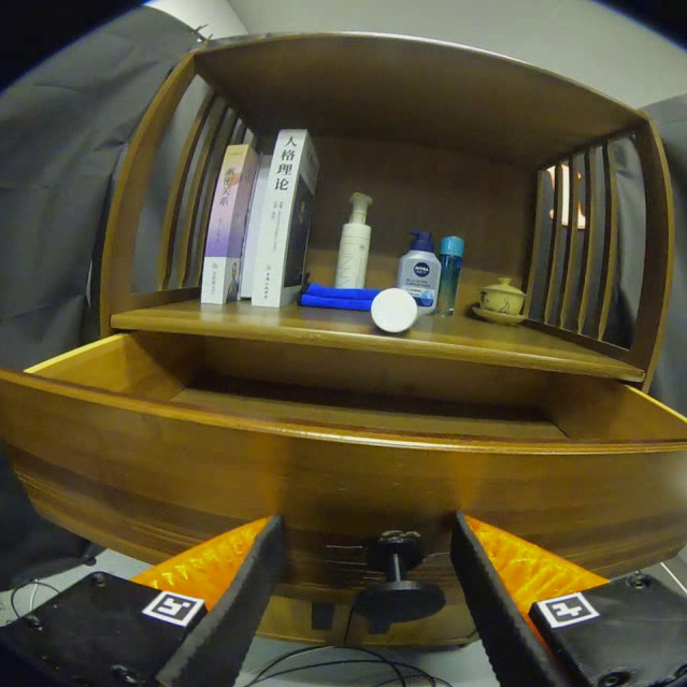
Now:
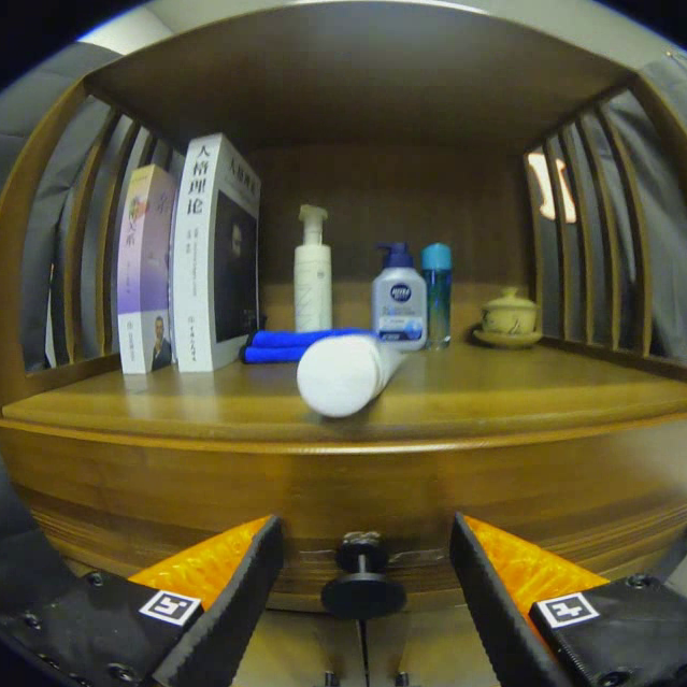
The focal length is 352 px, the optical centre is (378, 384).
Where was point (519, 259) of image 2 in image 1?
[519, 254]
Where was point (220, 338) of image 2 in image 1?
[285, 284]
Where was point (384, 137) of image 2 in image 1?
[426, 140]
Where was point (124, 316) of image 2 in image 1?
[210, 258]
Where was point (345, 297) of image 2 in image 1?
[373, 266]
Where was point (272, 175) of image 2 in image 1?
[328, 161]
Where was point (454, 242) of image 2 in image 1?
[468, 235]
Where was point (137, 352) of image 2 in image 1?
[217, 287]
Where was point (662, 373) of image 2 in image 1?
[607, 353]
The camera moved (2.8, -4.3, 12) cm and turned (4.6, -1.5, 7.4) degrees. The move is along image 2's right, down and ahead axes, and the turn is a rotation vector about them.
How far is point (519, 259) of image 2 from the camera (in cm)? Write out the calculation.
Same point in image 1: (519, 254)
Lens distortion: too large to triangulate
Depth ≈ 49.3 cm
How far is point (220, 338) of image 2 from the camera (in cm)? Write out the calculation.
Same point in image 1: (285, 284)
Lens distortion: too large to triangulate
Depth ≈ 30.2 cm
